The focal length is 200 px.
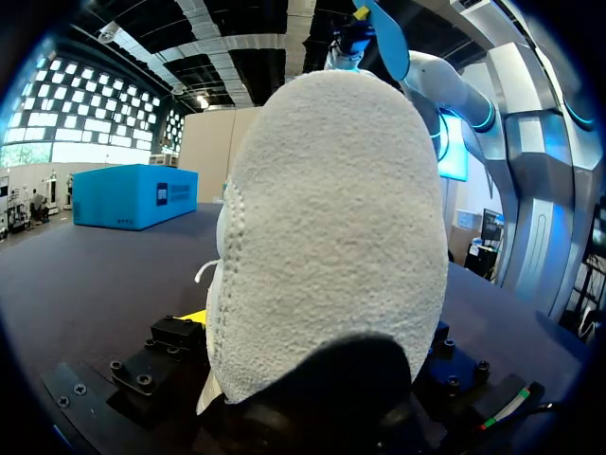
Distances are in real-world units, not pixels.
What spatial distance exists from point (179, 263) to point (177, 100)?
778.3 centimetres

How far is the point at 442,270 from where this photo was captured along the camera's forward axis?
46mm

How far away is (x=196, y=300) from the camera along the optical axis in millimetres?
151

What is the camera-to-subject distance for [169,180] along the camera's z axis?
42.6 centimetres

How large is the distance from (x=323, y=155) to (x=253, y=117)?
2606 mm

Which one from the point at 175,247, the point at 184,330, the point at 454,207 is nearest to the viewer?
the point at 184,330

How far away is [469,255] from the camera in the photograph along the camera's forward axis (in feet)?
5.89

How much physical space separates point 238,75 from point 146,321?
19.765 ft

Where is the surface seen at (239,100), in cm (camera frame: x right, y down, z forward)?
(-191.8, -407.1, 499.0)

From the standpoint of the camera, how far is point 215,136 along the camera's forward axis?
218.5cm

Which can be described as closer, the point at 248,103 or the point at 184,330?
the point at 184,330

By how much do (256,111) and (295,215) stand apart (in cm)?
263.8

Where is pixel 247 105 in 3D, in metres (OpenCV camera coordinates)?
(-1.699, -3.999, 5.270)

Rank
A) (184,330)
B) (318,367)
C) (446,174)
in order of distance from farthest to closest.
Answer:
(446,174), (184,330), (318,367)

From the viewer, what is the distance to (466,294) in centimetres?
18.7

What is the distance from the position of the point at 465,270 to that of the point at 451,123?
5.965 ft

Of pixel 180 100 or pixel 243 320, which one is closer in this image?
pixel 243 320

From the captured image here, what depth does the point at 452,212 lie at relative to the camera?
2.25 m

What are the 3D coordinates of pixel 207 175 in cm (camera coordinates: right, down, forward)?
(-118.7, -71.5, 228.0)

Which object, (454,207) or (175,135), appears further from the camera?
(175,135)

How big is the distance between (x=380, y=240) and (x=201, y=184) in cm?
267.5

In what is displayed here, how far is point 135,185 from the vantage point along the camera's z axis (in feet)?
0.96

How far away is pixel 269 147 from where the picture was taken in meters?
0.05
